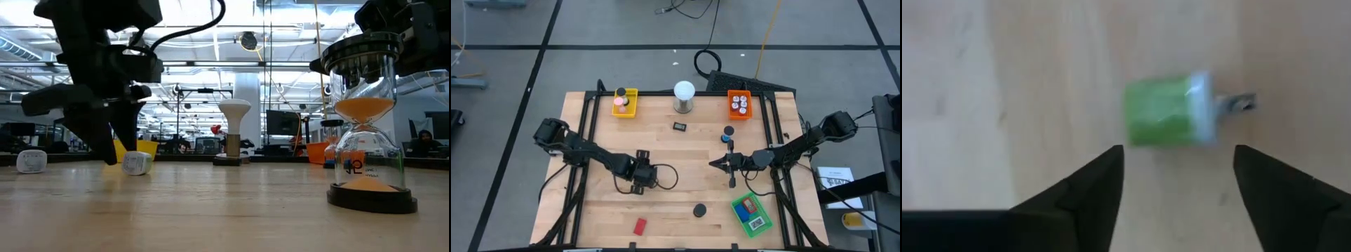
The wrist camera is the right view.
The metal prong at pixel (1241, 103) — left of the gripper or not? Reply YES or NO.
NO.

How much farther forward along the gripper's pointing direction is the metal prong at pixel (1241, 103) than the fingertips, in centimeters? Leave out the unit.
1.2

